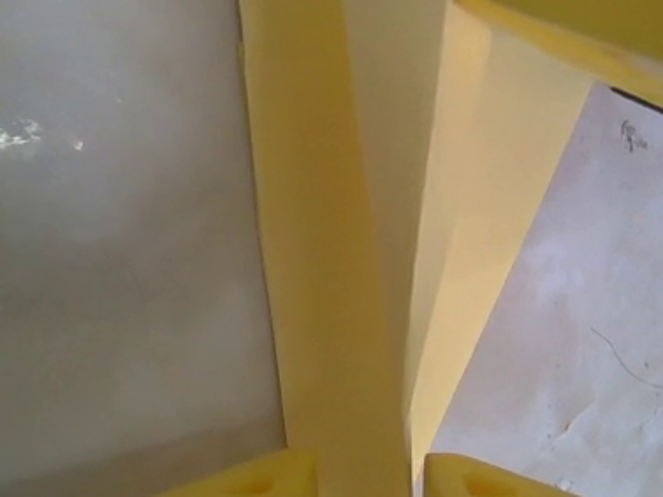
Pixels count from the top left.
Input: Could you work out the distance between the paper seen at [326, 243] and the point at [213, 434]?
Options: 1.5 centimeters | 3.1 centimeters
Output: 3.1 centimeters
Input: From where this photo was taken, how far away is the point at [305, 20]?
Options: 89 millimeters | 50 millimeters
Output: 89 millimeters
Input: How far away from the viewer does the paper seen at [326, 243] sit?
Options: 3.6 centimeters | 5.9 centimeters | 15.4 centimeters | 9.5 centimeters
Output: 9.5 centimeters
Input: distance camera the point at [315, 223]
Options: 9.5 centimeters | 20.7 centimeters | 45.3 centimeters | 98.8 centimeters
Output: 9.5 centimeters
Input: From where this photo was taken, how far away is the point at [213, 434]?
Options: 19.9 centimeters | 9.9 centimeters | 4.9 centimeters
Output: 9.9 centimeters
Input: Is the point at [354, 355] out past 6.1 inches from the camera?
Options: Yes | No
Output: No
